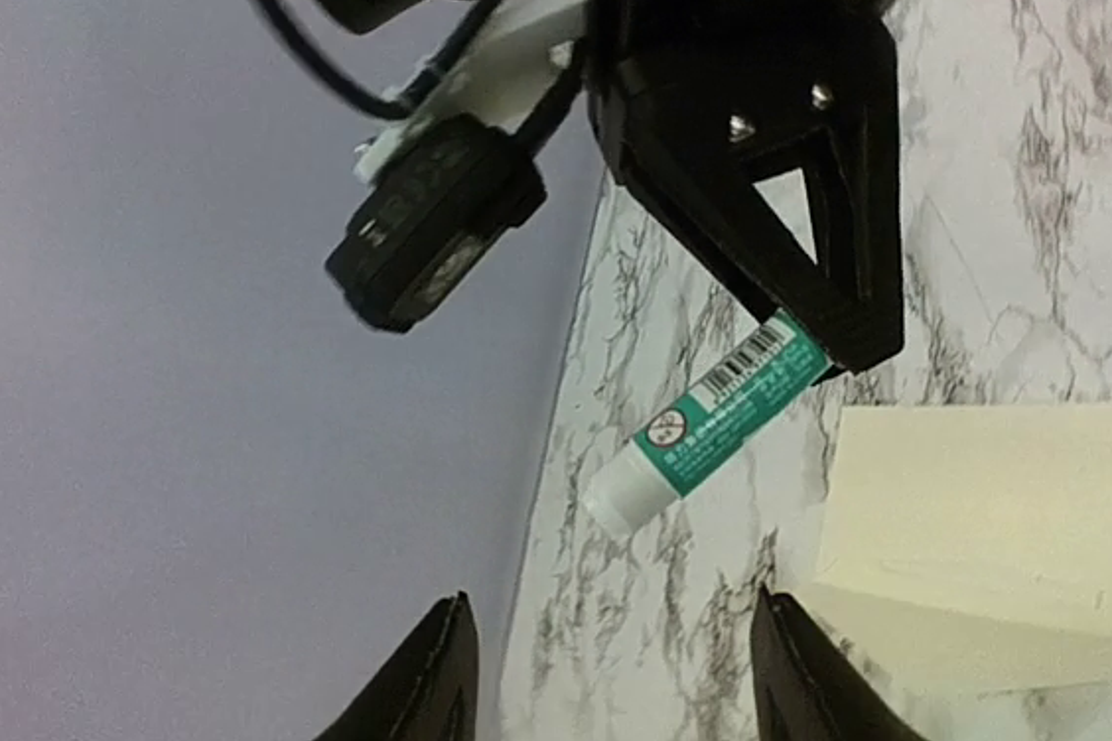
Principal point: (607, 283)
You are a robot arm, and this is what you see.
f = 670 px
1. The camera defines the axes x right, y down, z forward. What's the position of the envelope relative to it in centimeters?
(19.9, 13.0, 27.1)
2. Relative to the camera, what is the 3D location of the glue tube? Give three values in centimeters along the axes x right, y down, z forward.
(3.9, 1.8, 15.0)
